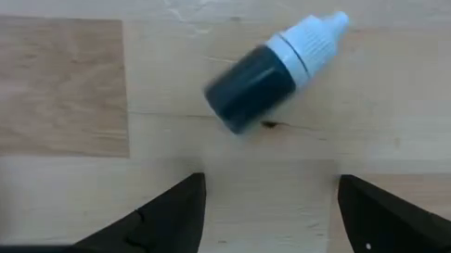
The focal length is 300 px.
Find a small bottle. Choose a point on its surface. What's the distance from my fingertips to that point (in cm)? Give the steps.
Where the fingertips would meet: pixel (275, 186), depth: about 10.9 cm
Small bottle: pixel (277, 69), depth: about 9.1 cm
Ahead = object depth - fingertip depth = 9.1 - 10.9 = -1.8 cm
Right of the fingertips: about -0.1 cm
Down from the fingertips: about -3.8 cm
Total distance = sqrt(ahead^2 + right^2 + down^2) = sqrt((-1.8)^2 + (-0.1)^2 + (-3.8)^2) = 4.2 cm
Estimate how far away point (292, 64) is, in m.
0.09
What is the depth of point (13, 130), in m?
0.10
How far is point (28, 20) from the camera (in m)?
0.09
